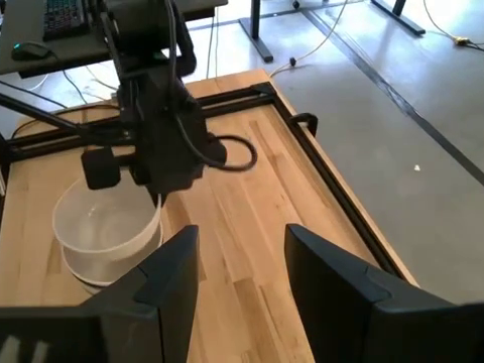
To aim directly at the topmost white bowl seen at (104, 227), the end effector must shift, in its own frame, down.
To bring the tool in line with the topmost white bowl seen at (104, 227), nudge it left.
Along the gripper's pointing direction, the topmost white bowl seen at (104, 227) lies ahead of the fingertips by 14.1 in.
